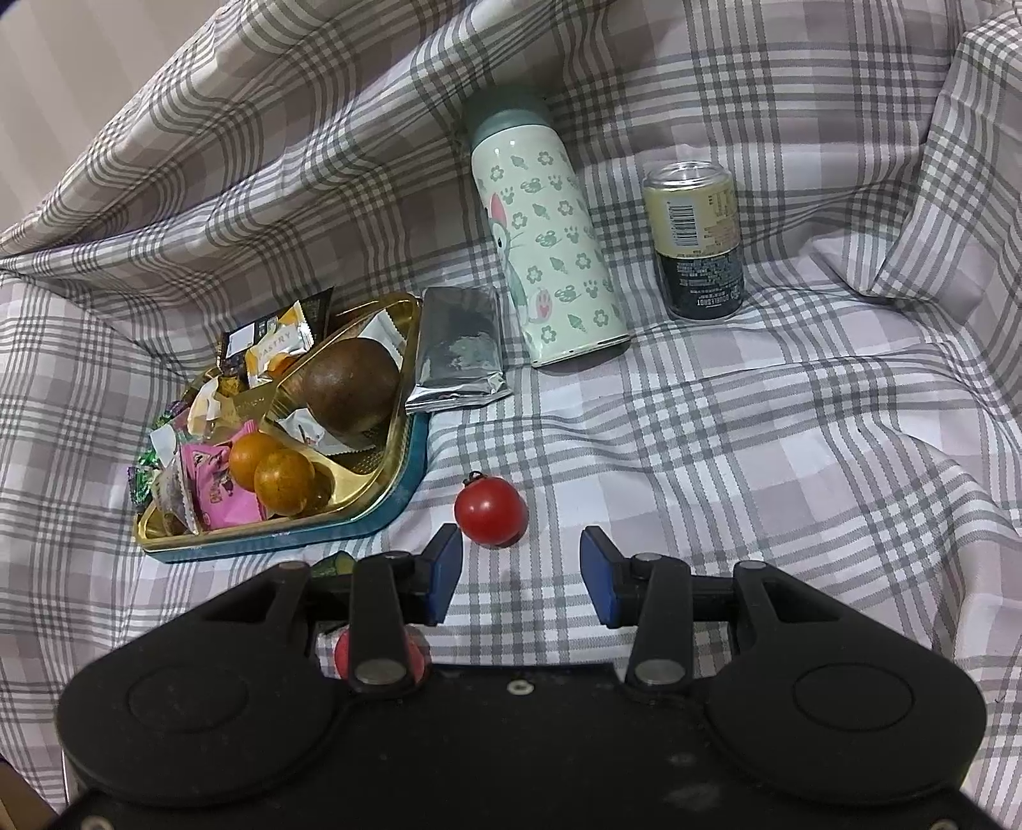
In the camera view, does sliding the brown fruit at pixel 350,394 away from the patterned flask mean moving it left or right? Left
Cutting the print down the middle and keeping only the right piece, would you still have most of the brown fruit at pixel 350,394? No
